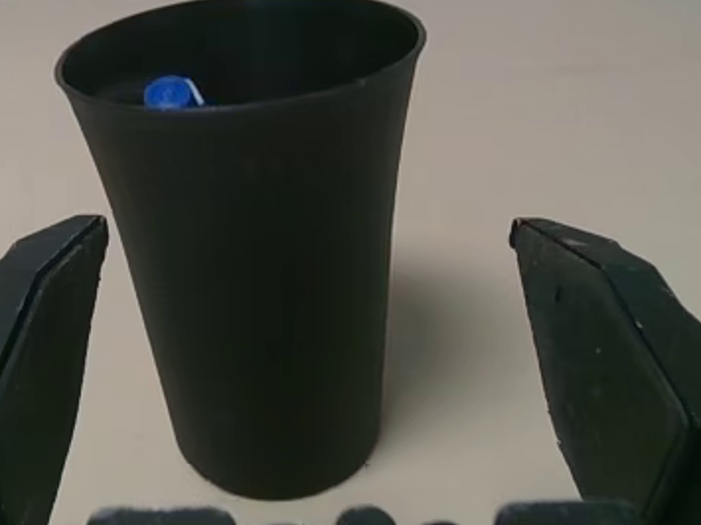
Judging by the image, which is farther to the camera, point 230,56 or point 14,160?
point 14,160

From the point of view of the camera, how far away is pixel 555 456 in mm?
226

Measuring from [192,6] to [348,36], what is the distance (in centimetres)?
4.4

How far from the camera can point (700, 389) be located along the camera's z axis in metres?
0.09

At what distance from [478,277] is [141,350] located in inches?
4.89

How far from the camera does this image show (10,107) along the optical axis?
0.46m

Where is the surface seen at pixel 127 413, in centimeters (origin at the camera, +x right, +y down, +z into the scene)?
(-6.8, 4.6, 23.8)

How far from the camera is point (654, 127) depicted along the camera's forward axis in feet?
1.31

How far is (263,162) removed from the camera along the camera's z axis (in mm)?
152

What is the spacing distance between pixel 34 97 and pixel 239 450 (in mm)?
353

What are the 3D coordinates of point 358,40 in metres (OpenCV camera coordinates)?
(0.002, -0.058, 0.200)

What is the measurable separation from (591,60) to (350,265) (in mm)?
356

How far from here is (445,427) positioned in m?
0.23

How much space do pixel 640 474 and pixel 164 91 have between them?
0.14 metres

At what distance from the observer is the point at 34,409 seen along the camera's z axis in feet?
0.30

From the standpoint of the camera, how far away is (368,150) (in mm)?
167

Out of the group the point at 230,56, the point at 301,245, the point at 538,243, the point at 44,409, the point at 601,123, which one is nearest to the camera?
the point at 44,409

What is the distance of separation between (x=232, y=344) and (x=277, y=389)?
18 millimetres

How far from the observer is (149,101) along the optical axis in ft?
0.63

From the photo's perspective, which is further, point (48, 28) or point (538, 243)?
point (48, 28)

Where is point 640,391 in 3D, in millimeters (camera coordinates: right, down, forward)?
(32, 14, 94)

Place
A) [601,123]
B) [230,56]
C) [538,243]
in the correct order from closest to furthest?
1. [538,243]
2. [230,56]
3. [601,123]

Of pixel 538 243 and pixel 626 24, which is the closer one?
pixel 538 243
